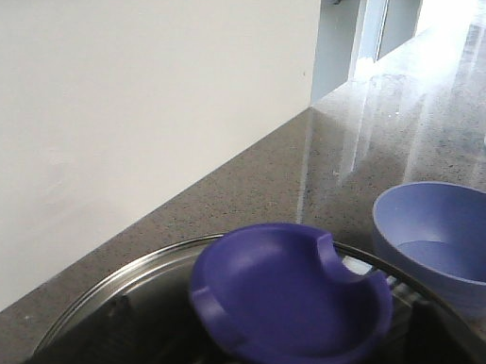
fingertips to the blue bowl at (460, 239) along approach axis	13 inches.
